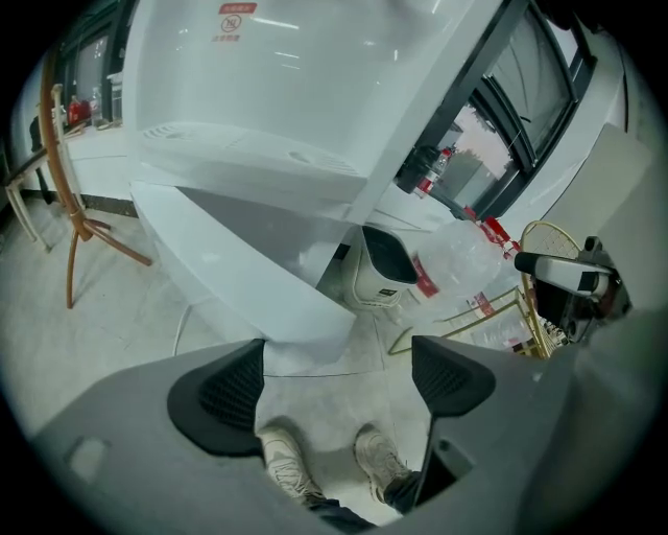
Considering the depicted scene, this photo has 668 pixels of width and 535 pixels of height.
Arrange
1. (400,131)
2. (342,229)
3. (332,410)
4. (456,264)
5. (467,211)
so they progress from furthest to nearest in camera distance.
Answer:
(467,211) → (456,264) → (332,410) → (342,229) → (400,131)

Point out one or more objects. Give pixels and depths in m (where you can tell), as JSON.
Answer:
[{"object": "white water dispenser", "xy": [270, 84]}, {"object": "white bin", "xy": [382, 265], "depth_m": 0.591}]

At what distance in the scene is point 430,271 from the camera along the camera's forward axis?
47.6cm

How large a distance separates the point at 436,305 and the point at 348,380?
1.291 ft

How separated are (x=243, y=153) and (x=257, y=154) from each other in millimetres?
10

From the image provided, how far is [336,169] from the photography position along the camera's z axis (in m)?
0.13

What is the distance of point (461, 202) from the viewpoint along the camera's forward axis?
118.0 cm

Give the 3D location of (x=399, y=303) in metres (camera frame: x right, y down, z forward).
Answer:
(0.247, 0.148, 0.587)

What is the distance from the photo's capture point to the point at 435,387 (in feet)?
0.19

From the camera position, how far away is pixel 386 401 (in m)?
0.41

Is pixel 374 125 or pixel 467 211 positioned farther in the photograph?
pixel 467 211

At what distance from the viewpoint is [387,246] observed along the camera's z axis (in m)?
0.65

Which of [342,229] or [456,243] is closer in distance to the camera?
[342,229]

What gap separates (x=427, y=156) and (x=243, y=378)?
0.69m

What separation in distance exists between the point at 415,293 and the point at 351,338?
0.918ft

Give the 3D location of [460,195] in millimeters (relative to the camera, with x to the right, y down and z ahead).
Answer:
(1159, -655, 1174)

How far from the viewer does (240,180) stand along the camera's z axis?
0.11 metres

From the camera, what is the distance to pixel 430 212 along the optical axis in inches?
22.87
